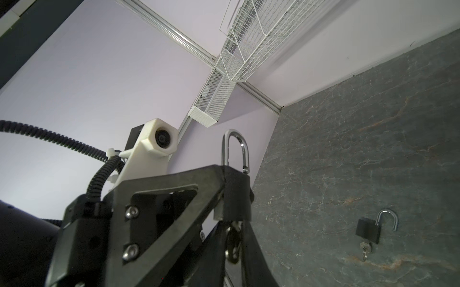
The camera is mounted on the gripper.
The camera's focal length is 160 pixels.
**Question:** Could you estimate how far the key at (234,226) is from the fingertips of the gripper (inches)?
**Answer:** 0.2 inches

